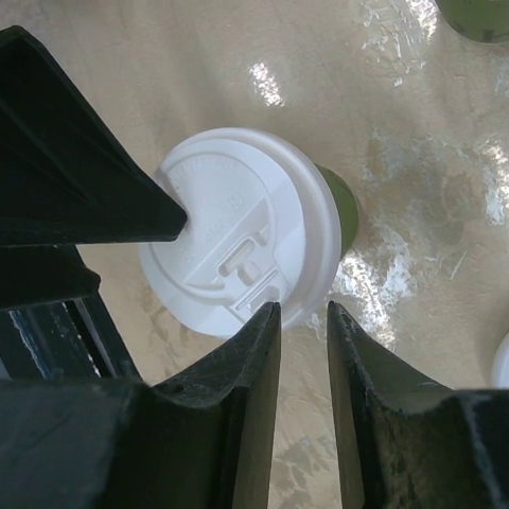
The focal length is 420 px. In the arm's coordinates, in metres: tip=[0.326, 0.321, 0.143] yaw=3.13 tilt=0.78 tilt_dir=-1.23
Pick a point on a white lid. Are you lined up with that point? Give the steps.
White lid: pixel (259, 241)
Where the gripper would land if lowered straight down: (313, 302)
Offset right in the image ≈ -0.019 m
Offset up in the image ≈ 0.024 m
Image right, in the arm's axes = (cos(yaw), sin(yaw)) = (cos(3.13), sin(3.13)) = (-1.000, 0.012)
Image up, in the arm's axes = (-sin(yaw), cos(yaw)) = (-0.012, -1.000)
Move = offset right × image right + offset up × image up = -0.019 × (-1.000, 0.012) + 0.024 × (-0.012, -1.000) = (0.019, -0.024) m
Target = tip + move = (0.326, 0.321) + (0.019, -0.024) = (0.345, 0.297) m
Distance to move = √(0.019² + (-0.024)²) = 0.031 m
Lined up (within 0.02 m)? 0.031 ≥ 0.02, so no
